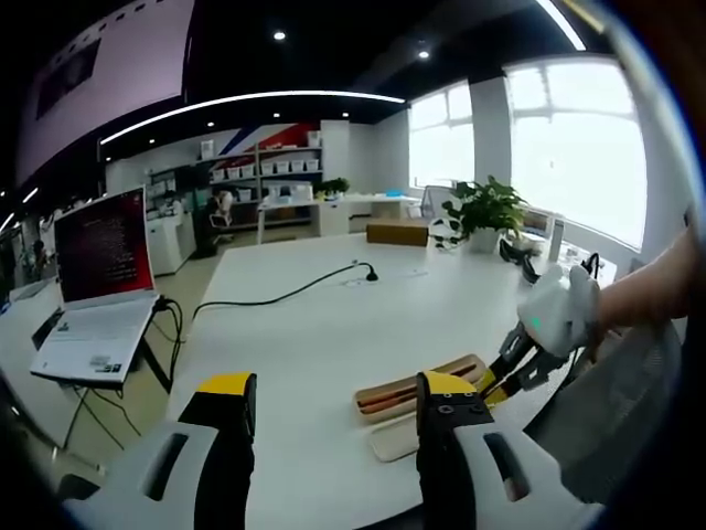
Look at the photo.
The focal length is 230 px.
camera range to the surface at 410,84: 3.1 m
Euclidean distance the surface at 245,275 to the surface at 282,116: 5.4 m
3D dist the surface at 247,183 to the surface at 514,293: 5.6 m
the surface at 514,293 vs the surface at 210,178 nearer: the surface at 514,293
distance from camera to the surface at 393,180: 5.1 m
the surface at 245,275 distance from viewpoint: 0.8 m
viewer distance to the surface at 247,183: 4.9 m
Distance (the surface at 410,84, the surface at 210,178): 4.7 m
